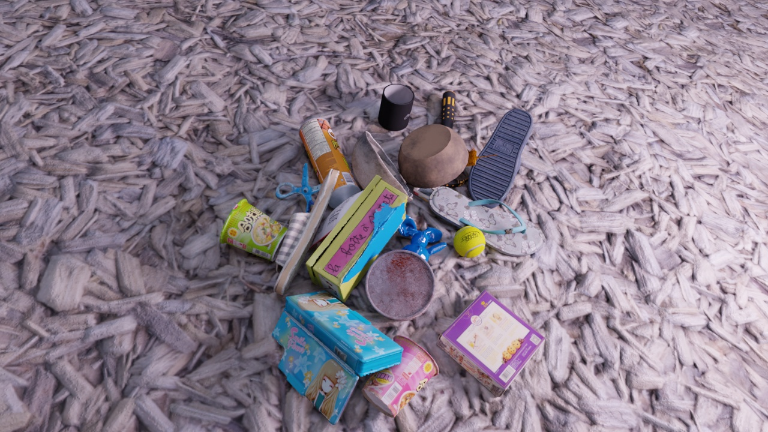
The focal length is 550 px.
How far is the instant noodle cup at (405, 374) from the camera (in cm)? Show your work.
Edge pixels: (423, 348), (375, 405)
Real size parallel to the image plane ≈ 12.6 cm
Size in pixels = sqrt((423 - 375)^2 + (405 - 348)^2) = 75 px
Distance = focal length * real size / size in pixels = 550 * 12.6 / 75 = 92.4 cm
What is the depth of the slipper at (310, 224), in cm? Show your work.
Edge pixels: (336, 170), (278, 294)
Real size parallel to the image plane ≈ 26.4 cm
Size in pixels = sqrt((336 - 278)^2 + (294 - 170)^2) = 137 px
Distance = focal length * real size / size in pixels = 550 * 26.4 / 137 = 106.0 cm
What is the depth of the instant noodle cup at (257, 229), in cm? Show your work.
Edge pixels: (227, 218), (280, 242)
Real size parallel to the image plane ≈ 11.5 cm
Size in pixels = sqrt((280 - 227)^2 + (242 - 218)^2) = 58 px
Distance = focal length * real size / size in pixels = 550 * 11.5 / 58 = 109.1 cm
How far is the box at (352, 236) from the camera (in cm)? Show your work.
Edge pixels: (395, 187), (322, 286)
Real size parallel to the image plane ≈ 23.5 cm
Size in pixels = sqrt((395 - 322)^2 + (286 - 187)^2) = 123 px
Distance = focal length * real size / size in pixels = 550 * 23.5 / 123 = 105.1 cm
